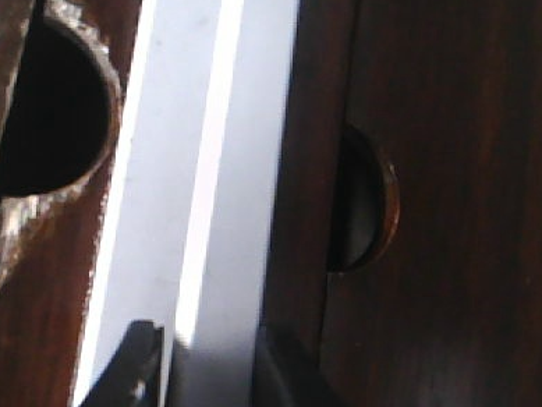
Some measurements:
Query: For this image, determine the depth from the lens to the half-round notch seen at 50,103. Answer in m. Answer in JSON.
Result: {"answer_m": 0.146}
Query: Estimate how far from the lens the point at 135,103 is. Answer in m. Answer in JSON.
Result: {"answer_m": 0.145}
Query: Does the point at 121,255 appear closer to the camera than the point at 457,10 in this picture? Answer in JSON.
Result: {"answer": true}
